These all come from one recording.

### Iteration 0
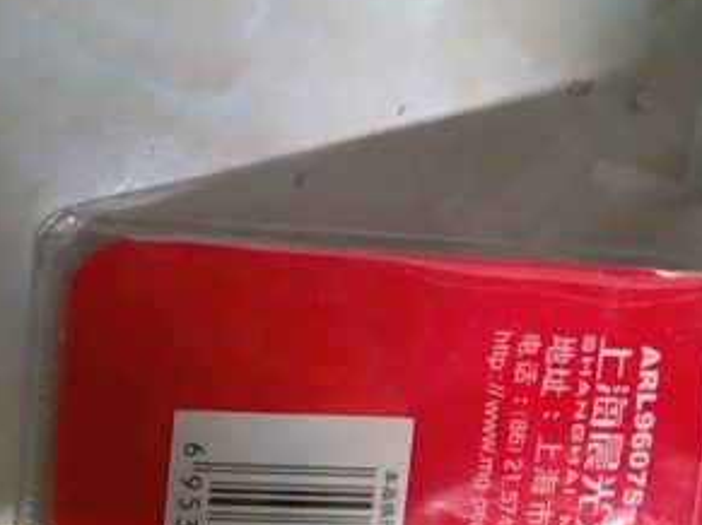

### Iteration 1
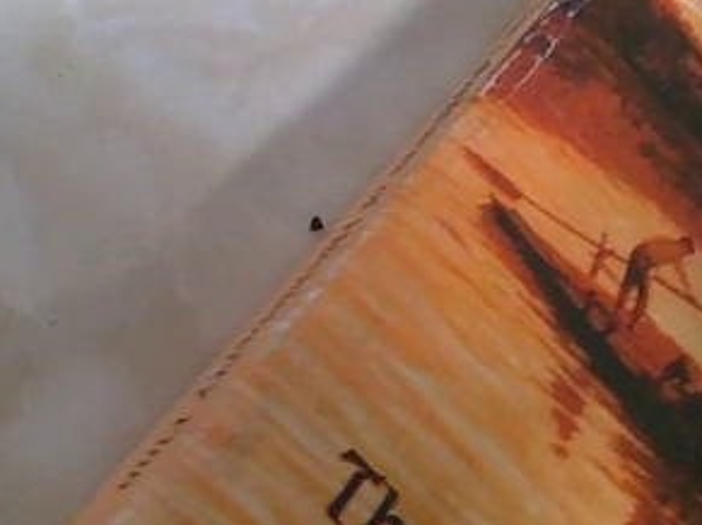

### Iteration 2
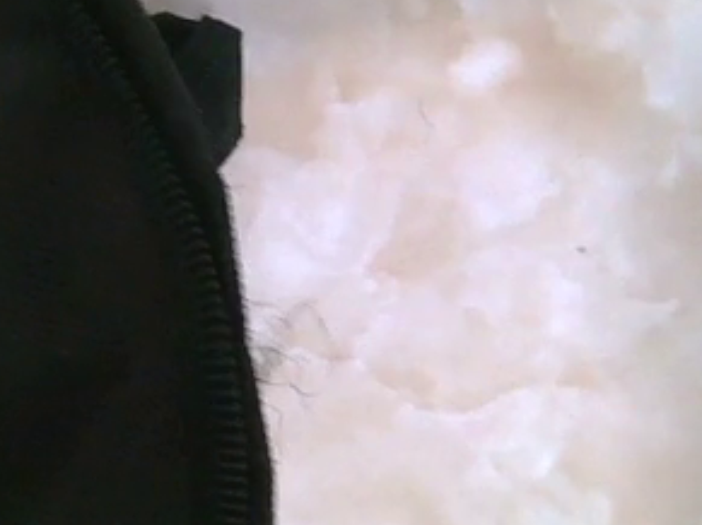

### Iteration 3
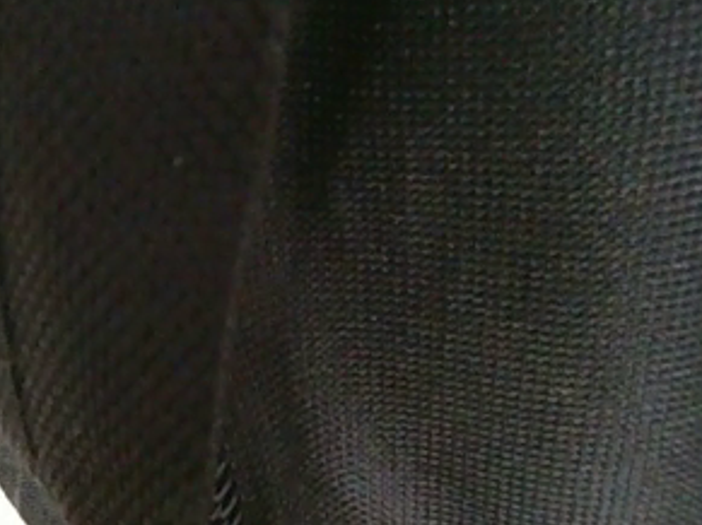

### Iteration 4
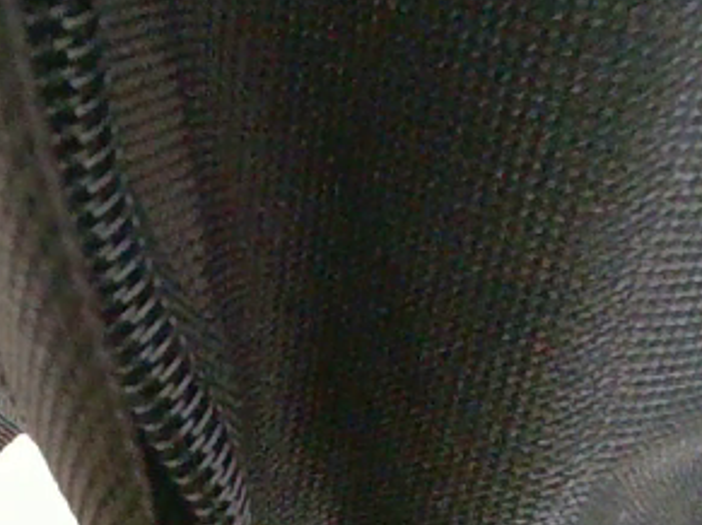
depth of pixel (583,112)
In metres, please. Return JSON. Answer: {"answer_m": 0.072}
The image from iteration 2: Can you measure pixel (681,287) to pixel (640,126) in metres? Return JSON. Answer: {"answer_m": 0.042}
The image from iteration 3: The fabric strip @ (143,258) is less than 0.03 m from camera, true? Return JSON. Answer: {"answer": false}
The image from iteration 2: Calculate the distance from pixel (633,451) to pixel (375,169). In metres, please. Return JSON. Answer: {"answer_m": 0.093}
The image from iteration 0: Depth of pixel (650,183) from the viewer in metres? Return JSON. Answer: {"answer_m": 0.160}
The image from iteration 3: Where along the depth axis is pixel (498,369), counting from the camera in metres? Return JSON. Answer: {"answer_m": 0.091}
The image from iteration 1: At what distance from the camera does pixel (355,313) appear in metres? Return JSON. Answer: {"answer_m": 0.114}
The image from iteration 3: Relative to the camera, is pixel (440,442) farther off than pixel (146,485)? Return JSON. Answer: {"answer": true}
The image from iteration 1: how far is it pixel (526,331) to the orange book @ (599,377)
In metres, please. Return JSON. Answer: {"answer_m": 0.011}
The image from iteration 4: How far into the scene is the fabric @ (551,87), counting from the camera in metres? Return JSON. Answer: {"answer_m": 0.072}
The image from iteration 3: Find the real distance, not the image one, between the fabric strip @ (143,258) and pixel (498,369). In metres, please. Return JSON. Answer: {"answer_m": 0.044}
